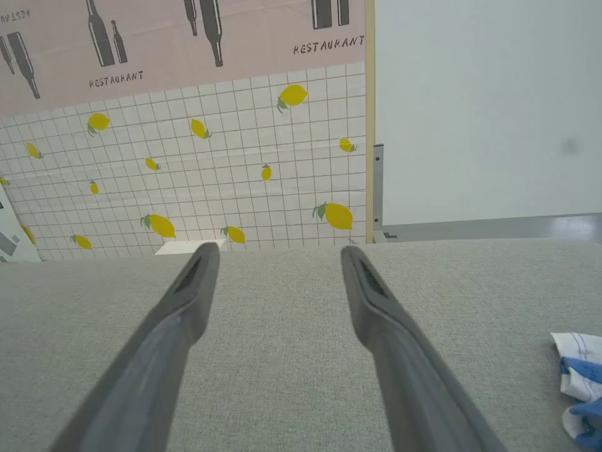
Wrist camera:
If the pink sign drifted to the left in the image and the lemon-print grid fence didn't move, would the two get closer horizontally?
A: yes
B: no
B
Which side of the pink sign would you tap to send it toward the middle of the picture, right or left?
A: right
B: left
B
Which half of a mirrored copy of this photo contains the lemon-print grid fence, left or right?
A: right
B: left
A
